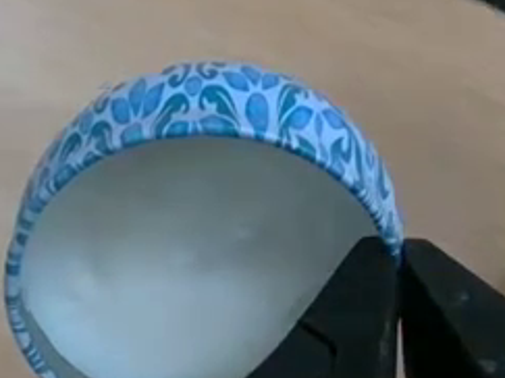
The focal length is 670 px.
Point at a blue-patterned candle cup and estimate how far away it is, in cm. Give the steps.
Position in the image: (210, 190)
Edge pixels: (25, 355), (334, 106)
Size in the image = √((334 - 25)² + (355 - 106)²) = 397 px
Physical size ≈ 6.3 cm
Depth = focal length × physical size / size in the image = 670 × 6.3 / 397 = 10.6 cm
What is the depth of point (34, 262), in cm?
10.6
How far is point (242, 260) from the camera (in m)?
0.112
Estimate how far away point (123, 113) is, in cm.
9.7
